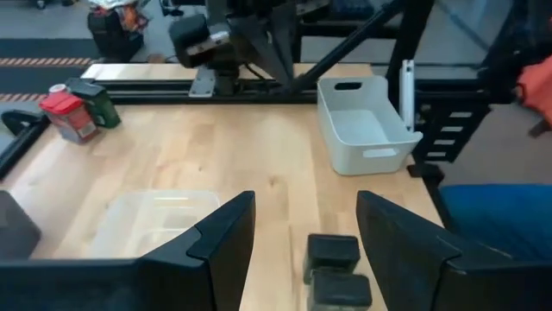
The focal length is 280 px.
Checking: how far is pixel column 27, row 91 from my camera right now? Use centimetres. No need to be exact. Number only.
209

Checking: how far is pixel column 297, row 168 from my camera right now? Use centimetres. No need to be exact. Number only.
49

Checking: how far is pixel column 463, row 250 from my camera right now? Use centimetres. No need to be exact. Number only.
6

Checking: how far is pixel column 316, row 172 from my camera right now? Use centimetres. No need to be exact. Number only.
49

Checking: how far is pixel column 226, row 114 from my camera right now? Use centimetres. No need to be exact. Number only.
60

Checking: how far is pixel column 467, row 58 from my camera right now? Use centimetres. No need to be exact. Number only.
253

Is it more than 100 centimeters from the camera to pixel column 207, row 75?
No

